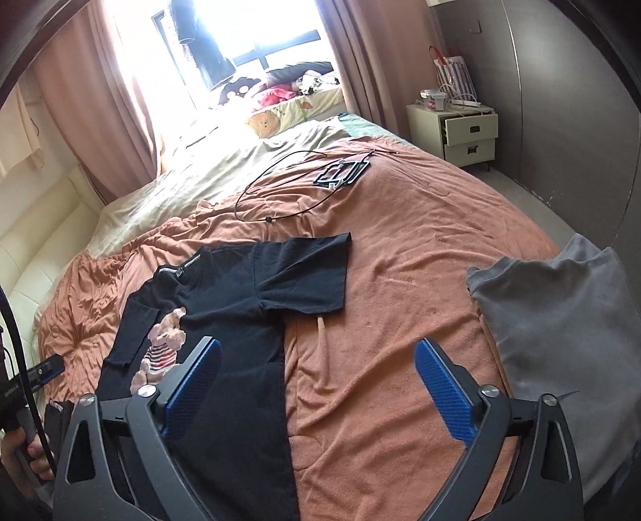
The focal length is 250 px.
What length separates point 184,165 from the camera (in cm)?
116.7

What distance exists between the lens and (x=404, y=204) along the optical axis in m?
0.51

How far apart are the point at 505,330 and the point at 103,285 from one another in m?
1.28

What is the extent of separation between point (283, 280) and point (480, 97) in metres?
1.59

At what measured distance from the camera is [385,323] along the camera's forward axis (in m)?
0.36

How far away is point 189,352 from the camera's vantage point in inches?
17.31

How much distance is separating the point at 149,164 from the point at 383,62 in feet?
5.18

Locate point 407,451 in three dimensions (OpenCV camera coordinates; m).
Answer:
(0.103, 0.206, 0.226)

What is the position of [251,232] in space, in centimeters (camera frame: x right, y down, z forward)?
(-16.9, -10.2, 62.8)

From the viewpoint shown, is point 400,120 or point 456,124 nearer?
point 456,124

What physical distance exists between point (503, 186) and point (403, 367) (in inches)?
54.73

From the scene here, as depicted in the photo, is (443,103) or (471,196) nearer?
(471,196)

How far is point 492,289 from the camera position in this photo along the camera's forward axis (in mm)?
272

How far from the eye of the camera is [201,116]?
4.324ft

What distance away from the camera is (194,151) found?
1322mm

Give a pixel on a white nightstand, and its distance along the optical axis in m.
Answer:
(465, 132), 1.028 m

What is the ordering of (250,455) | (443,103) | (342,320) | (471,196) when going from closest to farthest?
(250,455), (342,320), (471,196), (443,103)

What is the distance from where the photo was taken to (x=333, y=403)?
294mm

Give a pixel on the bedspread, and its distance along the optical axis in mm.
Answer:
[401,281], 404 mm
